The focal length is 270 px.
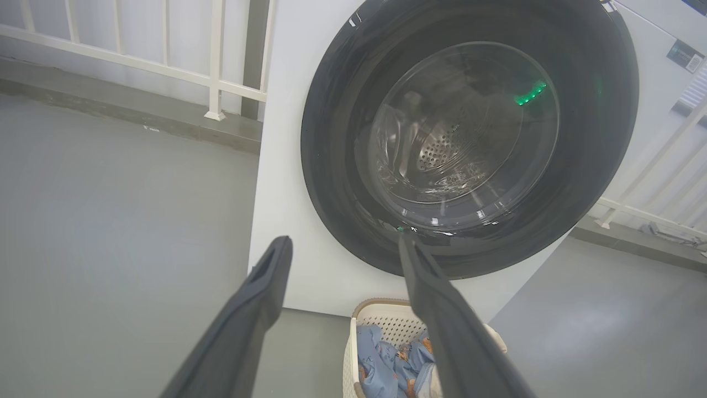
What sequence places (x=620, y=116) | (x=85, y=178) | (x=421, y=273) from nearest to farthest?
(x=421, y=273) → (x=620, y=116) → (x=85, y=178)

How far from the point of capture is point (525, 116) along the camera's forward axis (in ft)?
1.35

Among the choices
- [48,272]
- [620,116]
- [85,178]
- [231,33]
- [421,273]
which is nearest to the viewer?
[421,273]

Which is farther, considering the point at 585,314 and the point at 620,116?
the point at 585,314

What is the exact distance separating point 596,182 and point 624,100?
12.5 cm

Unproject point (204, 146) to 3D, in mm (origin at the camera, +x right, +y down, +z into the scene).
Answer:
(-585, -184, 1082)

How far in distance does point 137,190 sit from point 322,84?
0.74 meters

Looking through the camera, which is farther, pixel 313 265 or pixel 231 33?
pixel 231 33

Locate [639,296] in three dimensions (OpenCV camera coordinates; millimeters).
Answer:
(1199, 430, 1071)

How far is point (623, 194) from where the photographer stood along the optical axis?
1290 millimetres

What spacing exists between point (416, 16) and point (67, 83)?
4.623ft

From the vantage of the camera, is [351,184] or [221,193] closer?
[351,184]

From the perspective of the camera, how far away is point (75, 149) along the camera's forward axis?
835mm

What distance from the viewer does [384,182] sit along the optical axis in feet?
1.52

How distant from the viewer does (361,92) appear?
35.4 cm

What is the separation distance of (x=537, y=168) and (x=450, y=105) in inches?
6.93

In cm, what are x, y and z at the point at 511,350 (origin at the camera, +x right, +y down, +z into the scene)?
(40.7, 40.1, 68.1)

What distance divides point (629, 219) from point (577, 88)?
5.159ft

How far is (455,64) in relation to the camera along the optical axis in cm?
36.9

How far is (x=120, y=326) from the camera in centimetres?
47.2

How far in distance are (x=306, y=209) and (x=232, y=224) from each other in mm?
421

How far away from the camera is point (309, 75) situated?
0.35 meters

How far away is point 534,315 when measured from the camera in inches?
32.77
